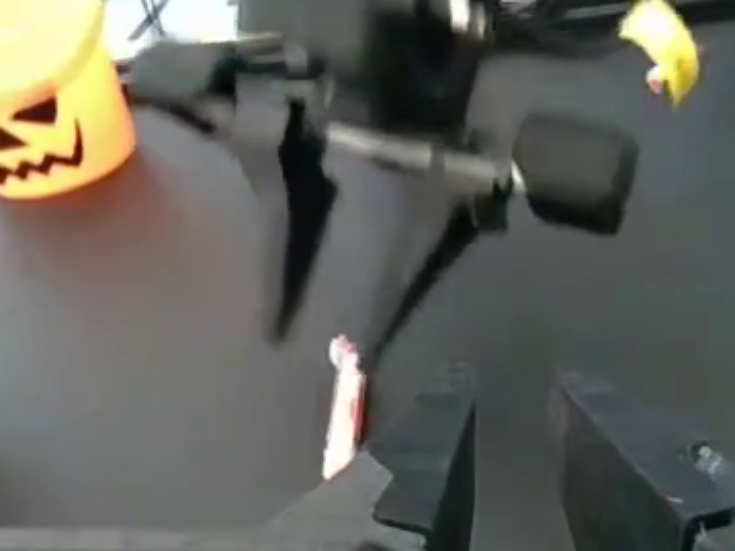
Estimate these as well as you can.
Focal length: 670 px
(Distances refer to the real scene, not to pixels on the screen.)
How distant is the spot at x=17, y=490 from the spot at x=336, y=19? Going straight from the spot at x=336, y=19 to the spot at x=17, y=490 covers 0.245 m.
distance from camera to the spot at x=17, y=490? The camera sees the spot at x=17, y=490 at a depth of 0.302 m.
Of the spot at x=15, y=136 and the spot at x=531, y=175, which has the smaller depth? Comparing the spot at x=15, y=136 and the spot at x=531, y=175, the smaller distance from the camera belongs to the spot at x=531, y=175.
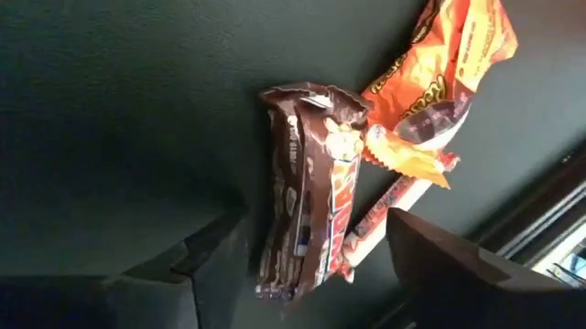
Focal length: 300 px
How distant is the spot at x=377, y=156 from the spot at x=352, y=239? Going straight from the spot at x=352, y=239 to the spot at x=377, y=156 covers 0.048 m.
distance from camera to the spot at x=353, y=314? The camera sees the spot at x=353, y=314 at a depth of 0.174 m.
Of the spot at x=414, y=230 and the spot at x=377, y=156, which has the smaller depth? Comparing the spot at x=414, y=230 and the spot at x=377, y=156, the smaller distance from the camera belongs to the spot at x=414, y=230.
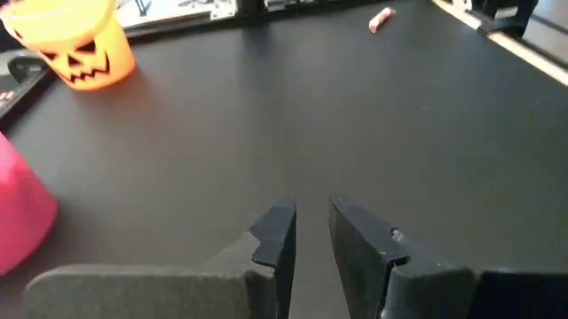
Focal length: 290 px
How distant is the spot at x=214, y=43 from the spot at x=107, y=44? Going straight from the spot at x=107, y=44 to the spot at x=214, y=43 covers 0.172 m.
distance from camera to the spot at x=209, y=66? The camera sees the spot at x=209, y=66 at a depth of 0.464 m.
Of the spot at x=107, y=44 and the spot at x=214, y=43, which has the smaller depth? Comparing the spot at x=107, y=44 and the spot at x=214, y=43, the smaller distance from the camera belongs to the spot at x=107, y=44.
